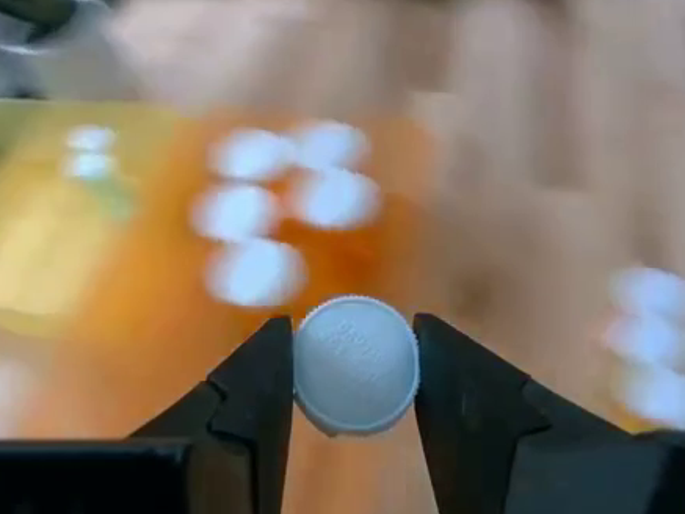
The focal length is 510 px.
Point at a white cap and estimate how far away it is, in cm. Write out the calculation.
Position in the image: (356, 367)
Edges: (356, 296), (356, 433)
Size in pixels = 433 - 296 = 137 px
True size ≈ 2.7 cm
Distance = focal length * true size / size in pixels = 510 * 2.7 / 137 = 10.1 cm
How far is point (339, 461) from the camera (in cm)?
28.8
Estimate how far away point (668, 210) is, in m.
0.339
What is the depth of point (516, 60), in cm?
45.1
